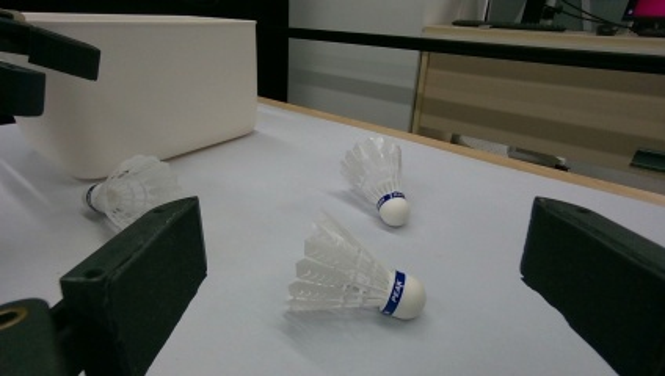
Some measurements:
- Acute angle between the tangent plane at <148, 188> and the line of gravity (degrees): 9
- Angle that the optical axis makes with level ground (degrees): 27
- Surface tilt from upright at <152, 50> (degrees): 3
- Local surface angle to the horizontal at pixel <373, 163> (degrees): 50
